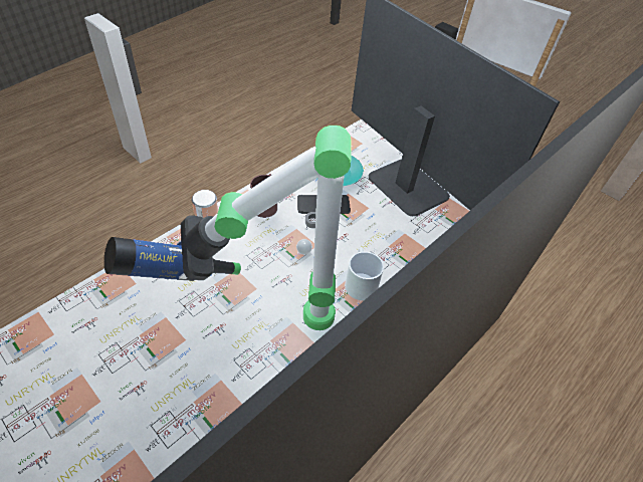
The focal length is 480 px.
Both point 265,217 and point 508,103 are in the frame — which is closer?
point 508,103

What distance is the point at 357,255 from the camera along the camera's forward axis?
121.3cm

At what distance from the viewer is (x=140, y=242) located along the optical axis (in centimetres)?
97.2

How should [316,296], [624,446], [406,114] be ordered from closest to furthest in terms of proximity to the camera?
1. [316,296]
2. [406,114]
3. [624,446]

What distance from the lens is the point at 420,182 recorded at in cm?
152.3

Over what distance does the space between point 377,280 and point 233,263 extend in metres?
0.349

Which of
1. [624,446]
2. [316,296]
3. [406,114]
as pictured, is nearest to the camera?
[316,296]

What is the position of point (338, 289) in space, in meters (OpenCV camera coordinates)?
(0.042, 0.126, 1.244)

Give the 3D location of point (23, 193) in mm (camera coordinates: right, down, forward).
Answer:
(-1450, -232, 2271)

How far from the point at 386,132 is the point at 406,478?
1.106m

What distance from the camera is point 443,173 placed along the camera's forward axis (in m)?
1.355

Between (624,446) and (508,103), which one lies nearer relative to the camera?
(508,103)

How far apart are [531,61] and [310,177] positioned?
1754 millimetres

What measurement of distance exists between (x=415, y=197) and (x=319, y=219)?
65.4cm

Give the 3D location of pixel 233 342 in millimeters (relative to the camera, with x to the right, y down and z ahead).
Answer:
(-207, 240, 1121)

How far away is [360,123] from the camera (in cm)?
172.5

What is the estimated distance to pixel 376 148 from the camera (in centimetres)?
163.7

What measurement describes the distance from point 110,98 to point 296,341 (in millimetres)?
1776

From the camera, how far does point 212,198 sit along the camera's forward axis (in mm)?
1256

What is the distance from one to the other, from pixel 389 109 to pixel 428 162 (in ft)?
0.656

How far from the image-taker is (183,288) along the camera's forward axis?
1.209 metres

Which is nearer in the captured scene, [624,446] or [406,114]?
[406,114]

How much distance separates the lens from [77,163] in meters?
2.438
